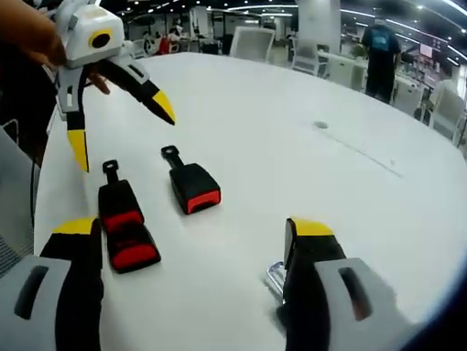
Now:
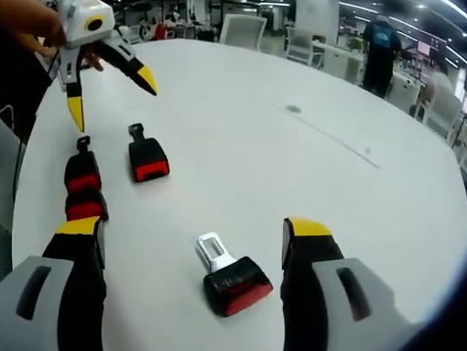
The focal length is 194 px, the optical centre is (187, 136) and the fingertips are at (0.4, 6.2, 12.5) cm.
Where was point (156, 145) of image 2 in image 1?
[201, 172]
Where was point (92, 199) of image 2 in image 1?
[139, 236]
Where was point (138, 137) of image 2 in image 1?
[175, 162]
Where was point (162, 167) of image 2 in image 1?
[214, 197]
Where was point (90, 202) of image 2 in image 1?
[137, 241]
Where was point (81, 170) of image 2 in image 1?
[119, 205]
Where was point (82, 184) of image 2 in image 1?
[123, 220]
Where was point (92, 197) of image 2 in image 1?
[138, 234]
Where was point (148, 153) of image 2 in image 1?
[195, 182]
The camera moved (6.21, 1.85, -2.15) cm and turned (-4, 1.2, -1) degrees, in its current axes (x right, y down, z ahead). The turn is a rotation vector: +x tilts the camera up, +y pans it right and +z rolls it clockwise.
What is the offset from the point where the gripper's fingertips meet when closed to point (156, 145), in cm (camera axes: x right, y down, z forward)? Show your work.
In image 1: (201, 172)
Lens distortion: small
Without the rotation = (201, 172) rotated by (4, -1.2, 1) degrees = (196, 158)
Shift in x = 196 - 156 = 40 px
Pixels from centre = 196 - 187 = 9 px
Depth = (focal length * move right - pixels from centre * move ahead) / shift = (194 * 6.21 - 9 * (-2.15)) / 40 = (1204.74 - (-19.35)) / 40 = 1224.09 / 40 = 30.6 cm
Right of the camera = (x - centre x) * depth / focal length = (156 - 187) * 30.6 / 194 = -4.9 cm
Down from the camera = (y - centre y) * depth / focal length = (145 - 136) * 30.6 / 194 = 1.4 cm
From the fingertips = (right, down, depth) - fingertips = (-4.9, 1.4, 30.6) - (0.4, 6.2, 12.5) = (-5.3, -4.8, 18.1) cm
Between the fingers? no
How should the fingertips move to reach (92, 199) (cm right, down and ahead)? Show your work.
In image 1: (139, 236)
Lens distortion: too large to triangulate
Depth ~ 20.6 cm
Right of the camera ~ -11.4 cm
Down from the camera ~ 7.6 cm
From the fingertips = (right, down, depth) - fingertips = (-11.4, 7.6, 20.6) - (0.4, 6.2, 12.5) = (-11.8, 1.4, 8.1) cm
Between the fingers? no
